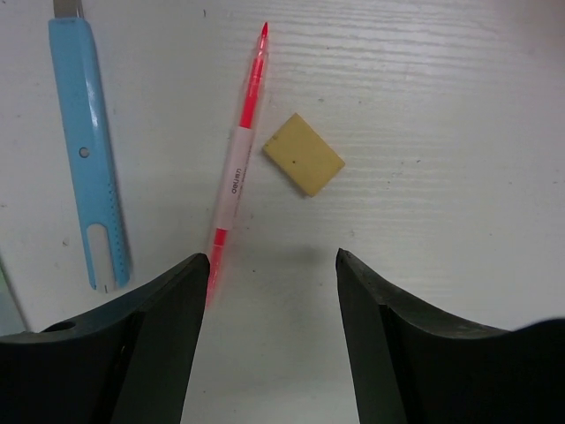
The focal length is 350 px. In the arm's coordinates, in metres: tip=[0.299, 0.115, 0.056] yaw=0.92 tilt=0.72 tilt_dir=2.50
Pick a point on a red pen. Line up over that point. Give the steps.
Red pen: at (242, 137)
Spot straight below the gripper: (274, 244)
Error right in the image ≈ -0.014 m
Error up in the image ≈ 0.053 m
Image right, in the arm's axes = (cos(yaw), sin(yaw)) = (cos(0.92), sin(0.92)) = (0.606, 0.796)
Image up, in the arm's axes = (-sin(yaw), cos(yaw)) = (-0.796, 0.606)
Move = error right × image right + error up × image up = -0.014 × (0.606, 0.796) + 0.053 × (-0.796, 0.606) = (-0.051, 0.021) m
Target = tip + move = (0.299, 0.115) + (-0.051, 0.021) = (0.248, 0.136) m
Distance to move = √((-0.051)² + 0.021²) = 0.055 m
Lined up before the move (within 0.02 m)? 0.055 ≥ 0.02, so no
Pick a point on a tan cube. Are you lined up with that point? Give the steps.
Tan cube: at (297, 149)
Spot straight below the gripper: (274, 244)
Error right in the image ≈ 0.011 m
Error up in the image ≈ 0.046 m
Image right, in the arm's axes = (cos(yaw), sin(yaw)) = (cos(0.92), sin(0.92)) = (0.606, 0.796)
Image up, in the arm's axes = (-sin(yaw), cos(yaw)) = (-0.796, 0.606)
Move = error right × image right + error up × image up = 0.011 × (0.606, 0.796) + 0.046 × (-0.796, 0.606) = (-0.030, 0.037) m
Target = tip + move = (0.299, 0.115) + (-0.030, 0.037) = (0.269, 0.152) m
Distance to move = √((-0.030)² + 0.037²) = 0.048 m
Lined up (within 0.02 m)? 0.048 ≥ 0.02, so no
